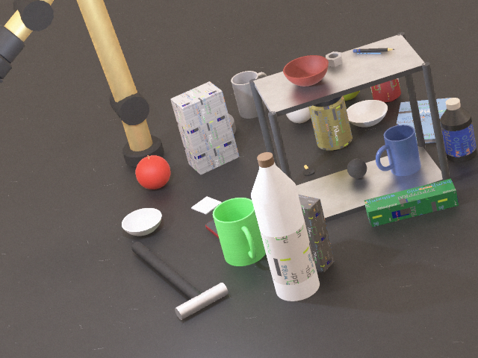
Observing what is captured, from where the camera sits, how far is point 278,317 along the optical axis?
2.98 meters

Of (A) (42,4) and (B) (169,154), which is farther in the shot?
(B) (169,154)

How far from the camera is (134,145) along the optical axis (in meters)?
3.57

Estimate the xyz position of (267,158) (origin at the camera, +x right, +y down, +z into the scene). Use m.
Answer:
(0.052, -0.038, 2.875)

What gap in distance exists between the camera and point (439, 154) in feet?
10.48

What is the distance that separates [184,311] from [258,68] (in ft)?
3.31

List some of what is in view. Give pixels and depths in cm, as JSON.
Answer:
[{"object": "ball", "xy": [357, 168], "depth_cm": 328.1}, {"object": "mug", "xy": [400, 151], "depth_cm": 324.3}]

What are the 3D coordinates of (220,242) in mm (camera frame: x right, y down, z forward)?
(-38, 131, 3154)

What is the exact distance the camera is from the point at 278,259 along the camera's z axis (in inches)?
116.45

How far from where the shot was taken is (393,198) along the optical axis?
316.4 cm

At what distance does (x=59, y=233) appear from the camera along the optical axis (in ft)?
11.20

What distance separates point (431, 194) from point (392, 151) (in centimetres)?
15.6

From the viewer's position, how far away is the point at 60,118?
3873mm

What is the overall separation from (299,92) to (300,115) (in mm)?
441

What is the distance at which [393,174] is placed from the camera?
3290 millimetres

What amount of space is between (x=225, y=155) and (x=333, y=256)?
51.5cm

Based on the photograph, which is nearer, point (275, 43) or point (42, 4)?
point (42, 4)

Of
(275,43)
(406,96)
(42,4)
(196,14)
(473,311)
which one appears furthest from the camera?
(196,14)
